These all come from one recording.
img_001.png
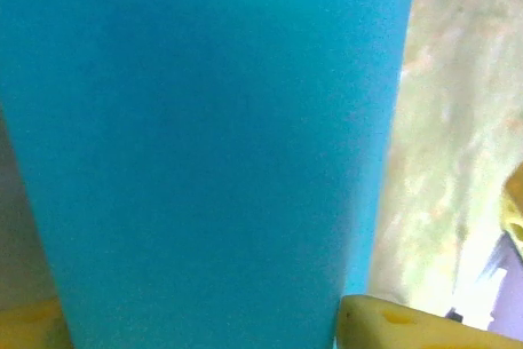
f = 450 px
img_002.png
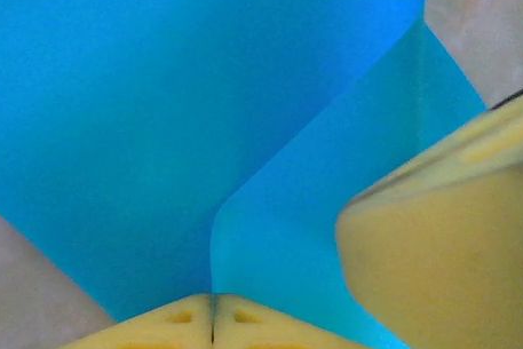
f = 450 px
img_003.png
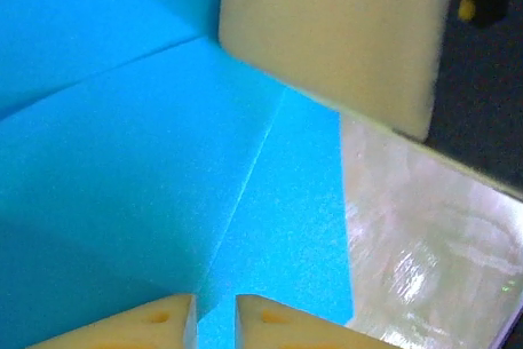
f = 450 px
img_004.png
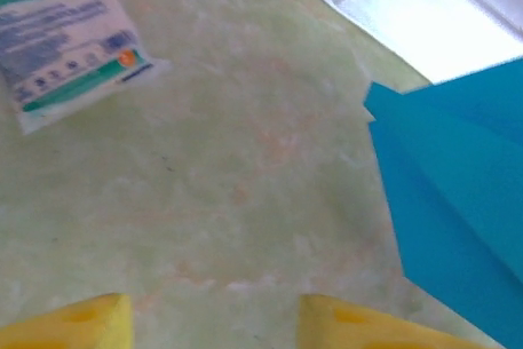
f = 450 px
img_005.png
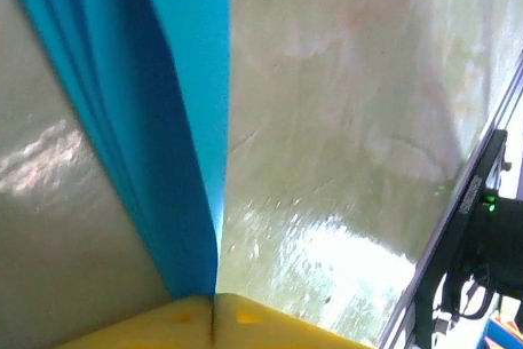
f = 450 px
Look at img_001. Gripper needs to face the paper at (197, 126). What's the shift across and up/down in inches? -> left 0.1, then up 1.9
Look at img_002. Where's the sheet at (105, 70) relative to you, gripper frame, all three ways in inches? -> left 0.9, then up 1.7, then forward 0.6
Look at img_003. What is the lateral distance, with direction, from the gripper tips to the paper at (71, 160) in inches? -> left 0.9
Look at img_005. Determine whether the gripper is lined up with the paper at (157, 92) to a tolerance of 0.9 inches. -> No
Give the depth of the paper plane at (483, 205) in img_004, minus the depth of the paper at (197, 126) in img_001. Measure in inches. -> 6.5
